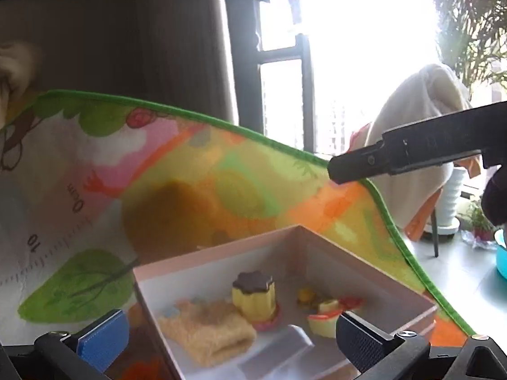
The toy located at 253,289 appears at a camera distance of 317 mm.
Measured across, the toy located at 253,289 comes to 40 mm.
